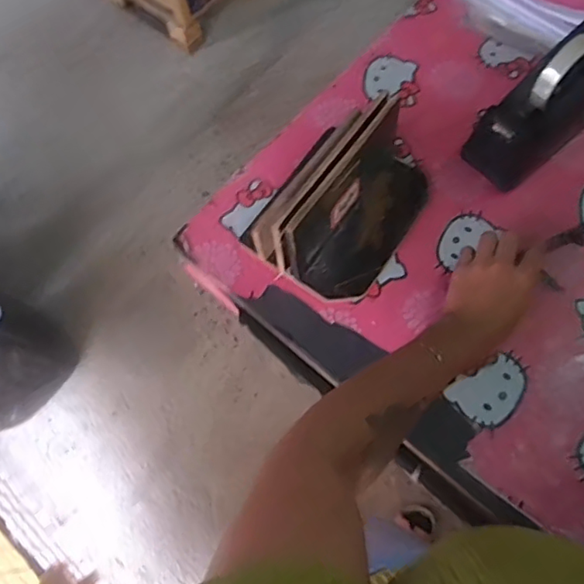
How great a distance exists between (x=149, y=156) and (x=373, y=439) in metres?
1.548

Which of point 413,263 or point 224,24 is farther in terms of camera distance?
point 224,24

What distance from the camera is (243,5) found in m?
2.018

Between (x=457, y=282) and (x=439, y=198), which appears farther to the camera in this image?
(x=439, y=198)

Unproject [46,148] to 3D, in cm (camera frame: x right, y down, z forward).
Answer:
(-79.2, -46.9, 189.4)

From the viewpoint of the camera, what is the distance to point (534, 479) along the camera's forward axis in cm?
56.6

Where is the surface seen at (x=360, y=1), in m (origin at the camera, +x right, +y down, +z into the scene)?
(0.266, -1.127, 2.188)

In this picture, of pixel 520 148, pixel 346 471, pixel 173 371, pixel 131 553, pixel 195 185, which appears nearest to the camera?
pixel 346 471

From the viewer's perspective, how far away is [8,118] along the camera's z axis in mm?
1978

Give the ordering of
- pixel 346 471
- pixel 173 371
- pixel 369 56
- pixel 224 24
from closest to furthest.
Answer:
1. pixel 346 471
2. pixel 369 56
3. pixel 173 371
4. pixel 224 24

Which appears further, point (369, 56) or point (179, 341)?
point (179, 341)

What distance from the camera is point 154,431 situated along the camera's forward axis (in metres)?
1.541

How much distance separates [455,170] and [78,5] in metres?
2.009

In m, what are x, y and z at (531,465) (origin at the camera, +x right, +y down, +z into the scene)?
(0.234, 0.168, 0.571)

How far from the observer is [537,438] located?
0.581 meters

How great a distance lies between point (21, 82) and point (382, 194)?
1840 millimetres

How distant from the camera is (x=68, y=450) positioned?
1534mm

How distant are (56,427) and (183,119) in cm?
98.4

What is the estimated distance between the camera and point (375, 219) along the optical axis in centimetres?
66.8

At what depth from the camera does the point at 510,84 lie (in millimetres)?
740

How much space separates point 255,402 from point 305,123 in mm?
961

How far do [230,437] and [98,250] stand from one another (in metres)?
0.650

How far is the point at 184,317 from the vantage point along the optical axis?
5.281 feet
